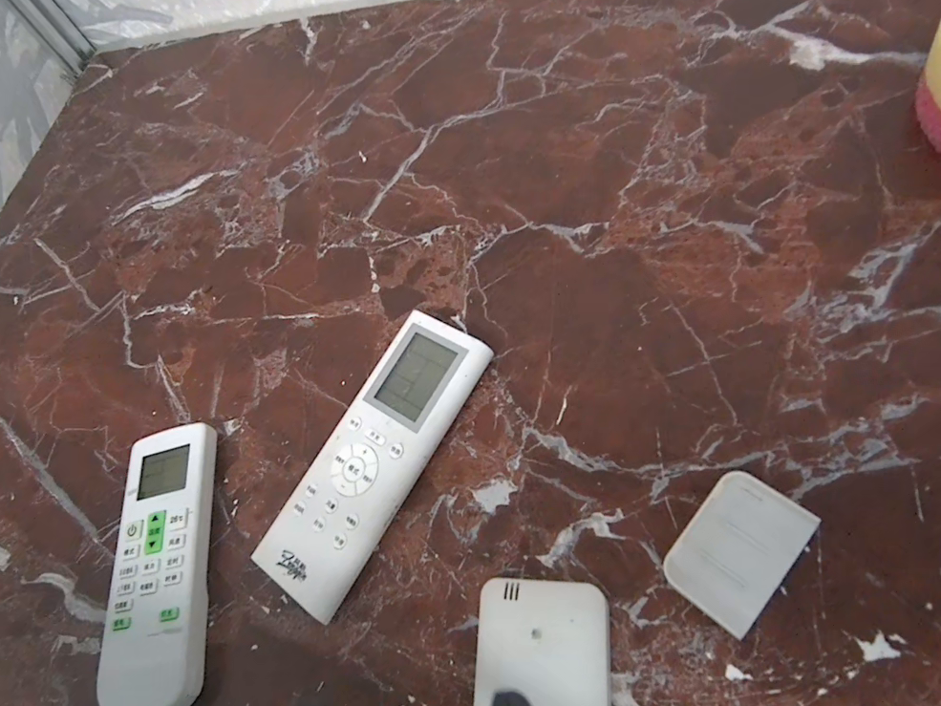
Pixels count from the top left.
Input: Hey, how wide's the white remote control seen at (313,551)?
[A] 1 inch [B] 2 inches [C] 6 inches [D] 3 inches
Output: [B]
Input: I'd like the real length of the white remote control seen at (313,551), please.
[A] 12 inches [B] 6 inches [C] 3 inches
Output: [B]
